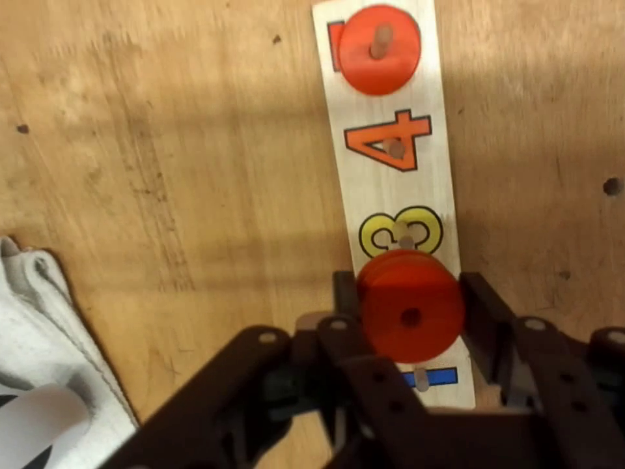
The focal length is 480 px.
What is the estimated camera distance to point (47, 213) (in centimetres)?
26.8

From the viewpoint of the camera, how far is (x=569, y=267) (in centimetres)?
24.3

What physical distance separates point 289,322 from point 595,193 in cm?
17.1

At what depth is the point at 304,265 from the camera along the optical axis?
0.259 m

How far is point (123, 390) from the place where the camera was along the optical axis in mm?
292

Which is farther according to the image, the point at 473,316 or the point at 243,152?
the point at 243,152

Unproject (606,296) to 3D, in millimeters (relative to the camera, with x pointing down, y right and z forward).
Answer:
(32, 152, 244)

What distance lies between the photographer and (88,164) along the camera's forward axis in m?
0.258

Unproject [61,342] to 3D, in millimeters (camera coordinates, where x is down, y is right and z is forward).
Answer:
(62, -142, 274)

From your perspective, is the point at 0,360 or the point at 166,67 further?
the point at 0,360

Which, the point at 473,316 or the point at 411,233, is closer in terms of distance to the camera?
the point at 473,316

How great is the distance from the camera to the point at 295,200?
25.0 cm

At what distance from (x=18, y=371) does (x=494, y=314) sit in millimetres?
277

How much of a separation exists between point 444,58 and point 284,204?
10.5cm

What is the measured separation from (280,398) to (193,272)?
16.3cm

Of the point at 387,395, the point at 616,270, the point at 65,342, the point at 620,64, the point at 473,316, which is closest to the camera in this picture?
the point at 387,395

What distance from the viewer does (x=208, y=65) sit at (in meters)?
0.237

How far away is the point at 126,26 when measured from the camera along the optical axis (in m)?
0.236

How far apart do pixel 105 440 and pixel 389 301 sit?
22.8cm

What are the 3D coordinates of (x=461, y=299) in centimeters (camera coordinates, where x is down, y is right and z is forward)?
(2.2, 4.9, 15.7)

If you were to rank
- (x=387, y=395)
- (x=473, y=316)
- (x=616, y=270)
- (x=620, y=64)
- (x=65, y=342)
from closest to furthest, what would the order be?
(x=387, y=395)
(x=473, y=316)
(x=620, y=64)
(x=616, y=270)
(x=65, y=342)

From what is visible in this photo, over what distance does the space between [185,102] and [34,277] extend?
0.129 meters

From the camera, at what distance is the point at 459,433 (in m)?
0.089
